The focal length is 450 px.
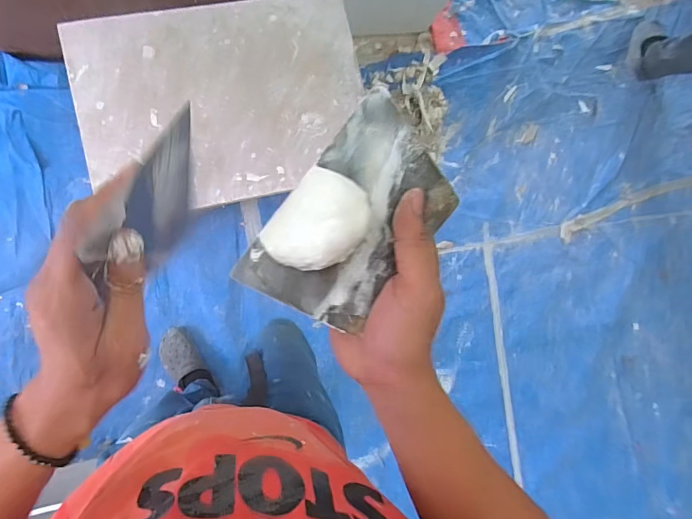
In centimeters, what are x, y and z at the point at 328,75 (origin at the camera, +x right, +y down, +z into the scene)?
(-4.5, -40.1, 100.0)

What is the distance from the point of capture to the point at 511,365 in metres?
1.622

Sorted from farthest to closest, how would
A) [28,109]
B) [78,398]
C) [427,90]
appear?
[427,90], [28,109], [78,398]

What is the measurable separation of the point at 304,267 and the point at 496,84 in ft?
5.218

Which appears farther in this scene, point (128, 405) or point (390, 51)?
point (390, 51)

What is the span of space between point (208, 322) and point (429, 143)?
93.3cm

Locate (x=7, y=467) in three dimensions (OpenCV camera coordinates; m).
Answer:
(-0.212, 0.131, 0.251)

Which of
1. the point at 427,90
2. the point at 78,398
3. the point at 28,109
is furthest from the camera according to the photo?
the point at 427,90

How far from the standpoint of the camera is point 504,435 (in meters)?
1.581

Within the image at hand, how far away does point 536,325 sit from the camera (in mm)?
1650

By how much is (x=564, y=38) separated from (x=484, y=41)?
30.7 centimetres

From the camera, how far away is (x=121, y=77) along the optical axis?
2.877 ft

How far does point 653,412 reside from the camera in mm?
1701

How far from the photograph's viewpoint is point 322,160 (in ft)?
0.925

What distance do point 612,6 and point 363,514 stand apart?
2.024m

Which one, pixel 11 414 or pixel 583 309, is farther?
pixel 583 309

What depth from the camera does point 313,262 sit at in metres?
0.269

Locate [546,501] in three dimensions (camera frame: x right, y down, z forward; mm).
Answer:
(659, 816, 1602)

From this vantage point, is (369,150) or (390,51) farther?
(390,51)

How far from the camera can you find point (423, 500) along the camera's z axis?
0.359 meters

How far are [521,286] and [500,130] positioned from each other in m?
0.538

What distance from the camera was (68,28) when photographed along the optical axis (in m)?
0.843

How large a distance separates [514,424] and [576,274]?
568 mm
